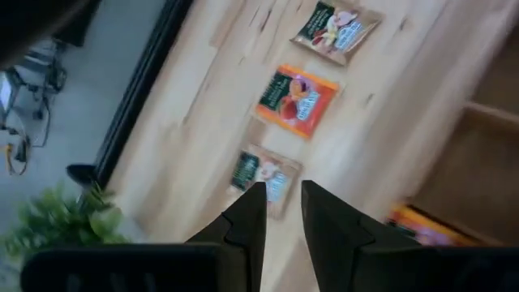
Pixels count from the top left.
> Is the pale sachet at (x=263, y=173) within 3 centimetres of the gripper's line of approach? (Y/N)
N.
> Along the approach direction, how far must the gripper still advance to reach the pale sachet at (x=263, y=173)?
Something like 171 millimetres.
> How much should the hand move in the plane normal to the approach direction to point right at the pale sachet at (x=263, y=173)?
It's 8 millimetres to the left and 72 millimetres down in the gripper's frame.
